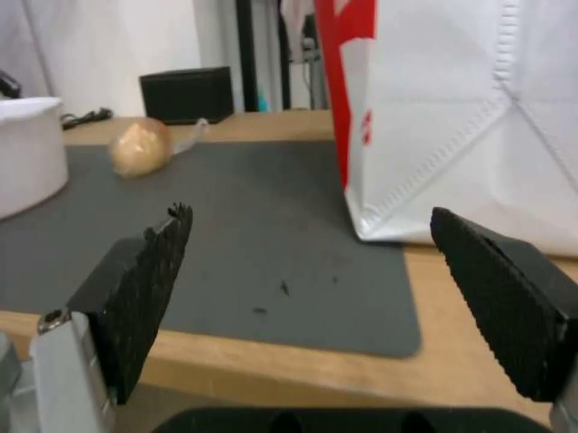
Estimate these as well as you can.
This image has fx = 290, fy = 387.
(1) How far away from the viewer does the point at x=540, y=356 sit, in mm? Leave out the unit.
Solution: 72
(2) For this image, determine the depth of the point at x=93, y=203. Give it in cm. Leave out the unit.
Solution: 39.0
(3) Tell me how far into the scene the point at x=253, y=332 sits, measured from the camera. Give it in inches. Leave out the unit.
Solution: 7.9
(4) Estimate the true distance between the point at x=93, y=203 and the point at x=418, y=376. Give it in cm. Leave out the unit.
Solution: 41.8
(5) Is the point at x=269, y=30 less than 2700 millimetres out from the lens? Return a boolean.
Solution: true
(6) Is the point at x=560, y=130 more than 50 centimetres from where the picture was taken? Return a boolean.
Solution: false
